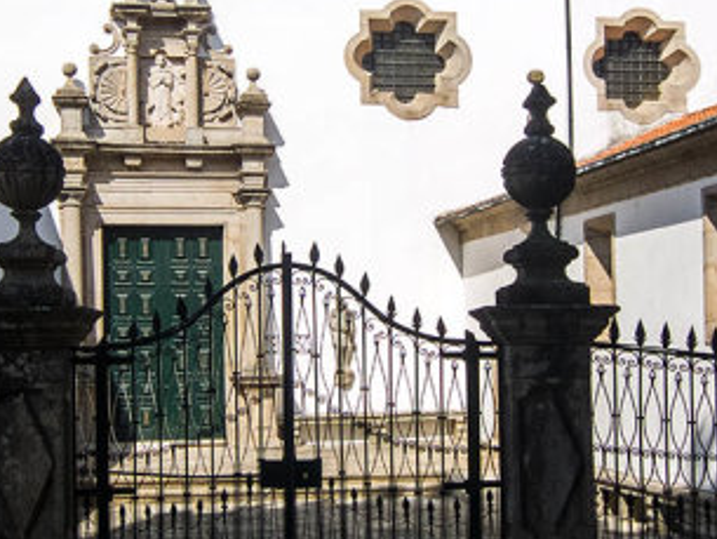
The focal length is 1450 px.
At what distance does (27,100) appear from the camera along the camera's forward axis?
286 inches

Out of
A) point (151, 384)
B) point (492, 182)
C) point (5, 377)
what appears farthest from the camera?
point (492, 182)

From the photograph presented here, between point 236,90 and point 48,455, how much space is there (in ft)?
45.6

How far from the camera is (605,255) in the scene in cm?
1691

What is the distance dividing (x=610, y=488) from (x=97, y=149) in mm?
9467

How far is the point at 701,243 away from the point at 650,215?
125 cm

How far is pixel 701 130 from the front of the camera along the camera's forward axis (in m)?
13.3

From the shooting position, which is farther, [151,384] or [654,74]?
[654,74]

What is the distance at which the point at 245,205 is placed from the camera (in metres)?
20.2

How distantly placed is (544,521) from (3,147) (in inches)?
129

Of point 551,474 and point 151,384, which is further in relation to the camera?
point 151,384

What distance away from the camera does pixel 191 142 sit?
19994mm

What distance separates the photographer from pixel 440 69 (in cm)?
2144

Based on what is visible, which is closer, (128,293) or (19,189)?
(19,189)

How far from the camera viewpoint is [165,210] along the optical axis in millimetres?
20015

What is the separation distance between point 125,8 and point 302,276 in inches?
186

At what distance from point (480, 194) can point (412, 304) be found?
201cm

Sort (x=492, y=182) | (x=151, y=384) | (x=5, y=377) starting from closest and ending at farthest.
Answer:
(x=5, y=377), (x=151, y=384), (x=492, y=182)

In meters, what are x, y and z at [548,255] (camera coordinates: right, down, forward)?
(0.95, -0.08, 7.29)

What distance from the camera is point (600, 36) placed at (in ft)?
72.4

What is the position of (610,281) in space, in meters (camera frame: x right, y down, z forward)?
(2.89, 0.12, 16.84)

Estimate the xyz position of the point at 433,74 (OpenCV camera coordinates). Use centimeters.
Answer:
(112, -291, 2142)

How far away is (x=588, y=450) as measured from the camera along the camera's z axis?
7273 mm
